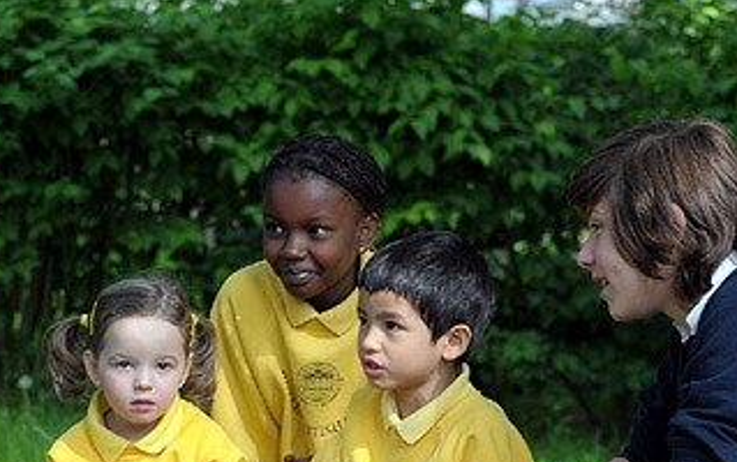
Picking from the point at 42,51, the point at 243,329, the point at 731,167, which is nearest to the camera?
the point at 731,167

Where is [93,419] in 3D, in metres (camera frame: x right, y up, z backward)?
(-0.72, -0.49, -5.36)

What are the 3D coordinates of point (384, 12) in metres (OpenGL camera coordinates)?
(0.06, 0.86, -8.12)

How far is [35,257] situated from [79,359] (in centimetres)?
319

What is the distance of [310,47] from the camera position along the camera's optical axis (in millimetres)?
8322

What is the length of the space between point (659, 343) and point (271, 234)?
329cm

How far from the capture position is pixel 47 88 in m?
8.26

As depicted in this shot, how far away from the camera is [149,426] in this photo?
211 inches

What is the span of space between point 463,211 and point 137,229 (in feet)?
4.50

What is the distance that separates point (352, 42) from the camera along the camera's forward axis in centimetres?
808

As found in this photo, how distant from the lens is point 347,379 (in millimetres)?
5644

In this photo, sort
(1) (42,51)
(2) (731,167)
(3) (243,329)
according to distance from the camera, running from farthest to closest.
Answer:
1. (1) (42,51)
2. (3) (243,329)
3. (2) (731,167)

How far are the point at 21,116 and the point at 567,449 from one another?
102 inches

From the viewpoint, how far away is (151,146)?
334 inches

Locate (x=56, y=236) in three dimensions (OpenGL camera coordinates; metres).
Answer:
(-1.33, -0.02, -8.76)

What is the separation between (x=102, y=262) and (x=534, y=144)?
1.92 m

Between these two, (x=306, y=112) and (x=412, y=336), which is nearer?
(x=412, y=336)

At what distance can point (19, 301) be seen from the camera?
890 centimetres

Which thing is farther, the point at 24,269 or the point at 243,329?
the point at 24,269

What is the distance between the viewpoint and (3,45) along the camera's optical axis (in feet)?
27.2

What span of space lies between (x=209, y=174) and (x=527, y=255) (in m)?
1.36

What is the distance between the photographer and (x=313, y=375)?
5.66 metres
